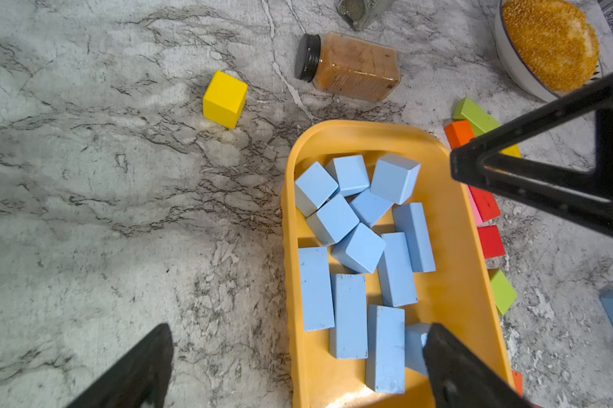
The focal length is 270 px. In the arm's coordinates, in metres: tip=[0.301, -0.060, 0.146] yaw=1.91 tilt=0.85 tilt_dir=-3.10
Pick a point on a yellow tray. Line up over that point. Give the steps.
Yellow tray: at (333, 395)
Going straight down, the gripper lands at: (240, 306)
Offset right in the image ≈ 0.078 m
Offset up in the image ≈ -0.062 m
Image right, in the arm's axes = (cos(yaw), sin(yaw)) = (cos(1.91), sin(1.91)) = (-0.333, 0.943)
Image up, in the arm's axes = (-sin(yaw), cos(yaw)) = (-0.943, -0.333)
Move = offset right · image right + offset up · image up = 0.078 · (-0.333, 0.943) + (-0.062) · (-0.943, -0.333) = (0.032, 0.094) m
New position = tip + move = (0.301, -0.060) + (0.032, 0.094) = (0.333, 0.034) m
Distance to move = √(0.032² + 0.094²) = 0.099 m
Lined up already (within 0.02 m)? 0.099 ≥ 0.02, so no
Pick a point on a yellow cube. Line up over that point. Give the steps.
Yellow cube: at (224, 97)
Going straight down, the gripper lands at: (240, 306)
Offset right in the image ≈ -0.027 m
Offset up in the image ≈ 0.155 m
Image right, in the arm's axes = (cos(yaw), sin(yaw)) = (cos(1.91), sin(1.91)) = (-0.333, 0.943)
Image up, in the arm's axes = (-sin(yaw), cos(yaw)) = (-0.943, -0.333)
Move = offset right · image right + offset up · image up = -0.027 · (-0.333, 0.943) + 0.155 · (-0.943, -0.333) = (-0.137, -0.077) m
New position = tip + move = (0.301, -0.060) + (-0.137, -0.077) = (0.164, -0.137) m
Distance to move = √((-0.137)² + (-0.077)²) = 0.157 m
Lined up already (within 0.02 m)? 0.157 ≥ 0.02, so no
